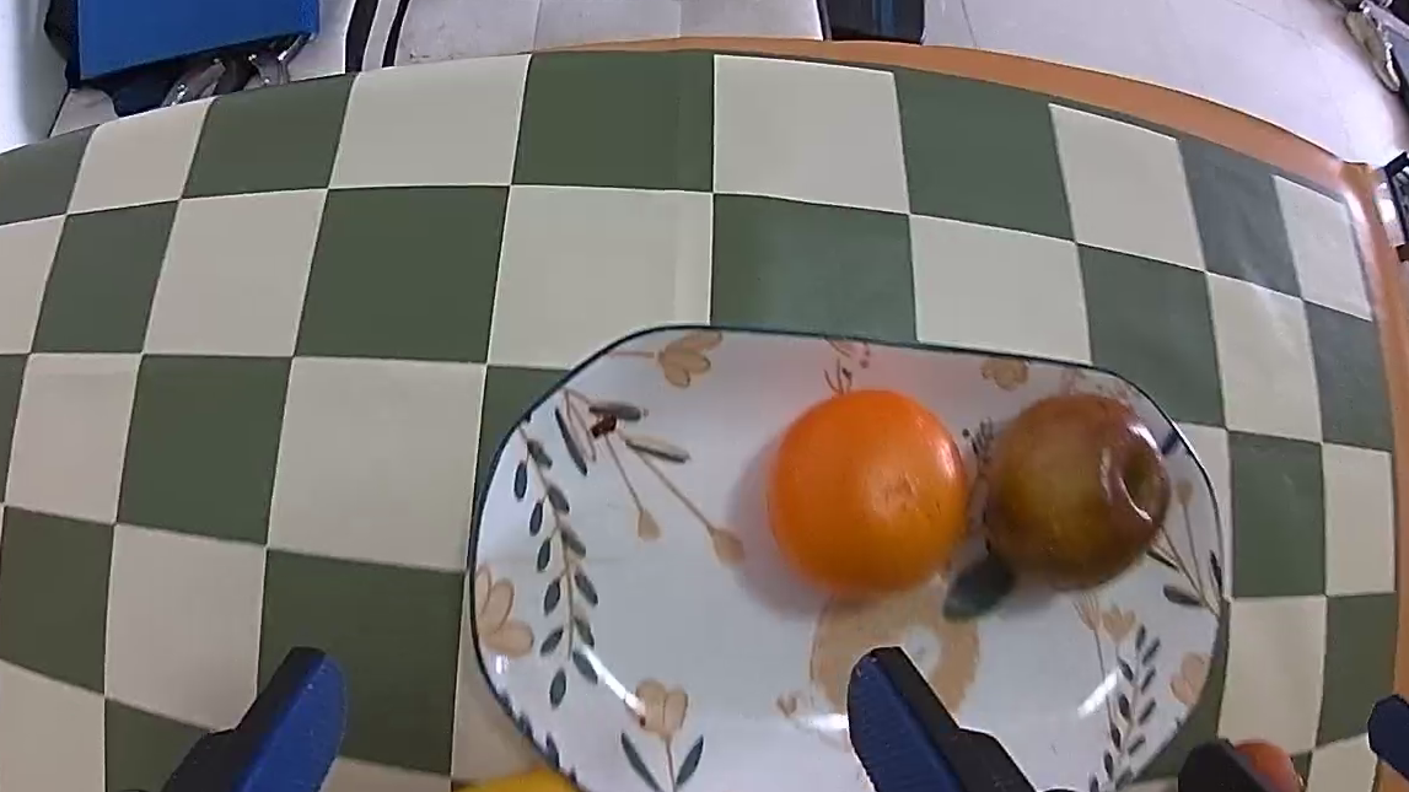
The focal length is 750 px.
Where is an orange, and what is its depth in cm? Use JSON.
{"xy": [869, 474], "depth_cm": 20.2}
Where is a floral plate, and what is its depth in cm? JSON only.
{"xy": [650, 641], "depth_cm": 24.5}
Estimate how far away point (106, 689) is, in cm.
26.3
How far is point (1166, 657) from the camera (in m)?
0.217
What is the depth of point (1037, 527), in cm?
19.8
